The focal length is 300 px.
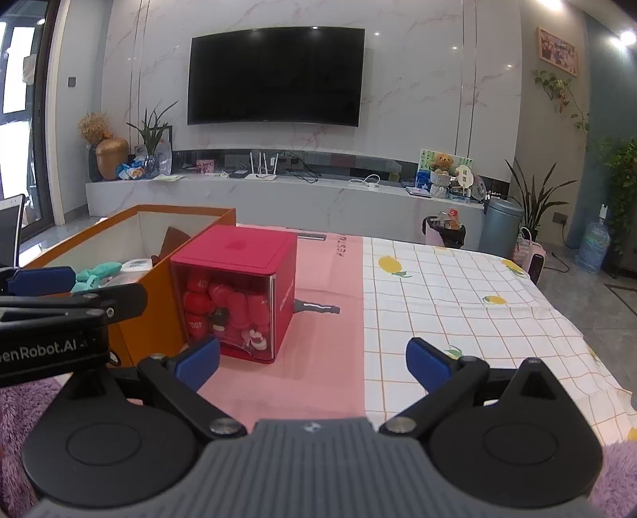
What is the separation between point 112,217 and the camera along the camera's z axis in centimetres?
41.2

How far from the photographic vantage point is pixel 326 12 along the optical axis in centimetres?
140.4

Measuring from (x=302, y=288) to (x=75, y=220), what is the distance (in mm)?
2559

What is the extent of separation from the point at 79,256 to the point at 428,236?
1.503 metres

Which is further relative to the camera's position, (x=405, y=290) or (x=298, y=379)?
(x=405, y=290)

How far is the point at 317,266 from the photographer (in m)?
0.517

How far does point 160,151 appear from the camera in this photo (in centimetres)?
193.0

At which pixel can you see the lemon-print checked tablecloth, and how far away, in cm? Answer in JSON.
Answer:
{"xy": [450, 303], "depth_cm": 43.3}

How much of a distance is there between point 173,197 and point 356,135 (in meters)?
1.303

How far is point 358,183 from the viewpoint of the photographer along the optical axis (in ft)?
6.040

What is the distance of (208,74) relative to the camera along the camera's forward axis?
5.268ft

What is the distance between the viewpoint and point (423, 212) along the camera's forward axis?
169.6 cm

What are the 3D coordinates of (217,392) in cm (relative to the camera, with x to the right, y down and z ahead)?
(-9.5, 12.2, 26.6)

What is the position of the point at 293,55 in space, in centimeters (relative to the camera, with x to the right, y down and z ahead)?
(-13.0, -131.9, 150.8)

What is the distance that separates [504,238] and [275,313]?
1667 millimetres

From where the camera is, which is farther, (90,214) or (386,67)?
(90,214)

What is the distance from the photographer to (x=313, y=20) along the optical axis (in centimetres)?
144.3

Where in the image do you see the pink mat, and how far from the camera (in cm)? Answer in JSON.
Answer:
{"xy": [319, 339], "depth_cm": 35.0}

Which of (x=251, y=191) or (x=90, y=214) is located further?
(x=90, y=214)
